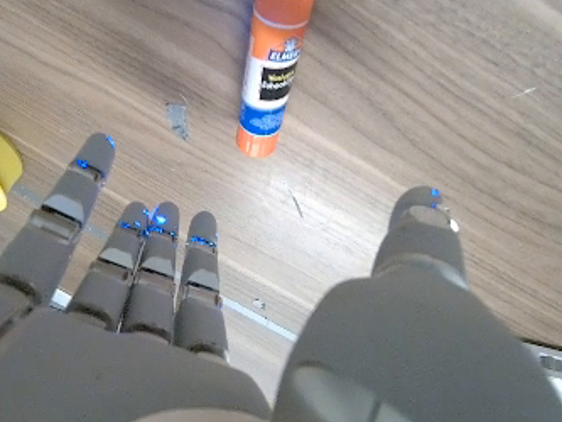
Relative to the camera, is the glue stick located at <274, 44> nearer than point <540, 179>? (yes/no) -> Yes
Find how much deeper point <260, 331> is than point <326, 243> in this image. -> 15.1 centimetres, approximately.
If I drew a straight line from the glue stick located at <274, 44> to point <279, 297>, how long would it be? -> approx 26.6 centimetres
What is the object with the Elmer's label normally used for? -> It is normally used for sticking paper and similar light materials together.
What's the range from the camera to point <279, 297>? -> It's about 40.1 centimetres away.
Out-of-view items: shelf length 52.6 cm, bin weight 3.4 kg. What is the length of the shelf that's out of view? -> The shelf is 52.6 cm long.
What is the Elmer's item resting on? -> It is resting on a surface with a wood-grain look.
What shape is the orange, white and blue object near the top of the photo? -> It is a cylinder.
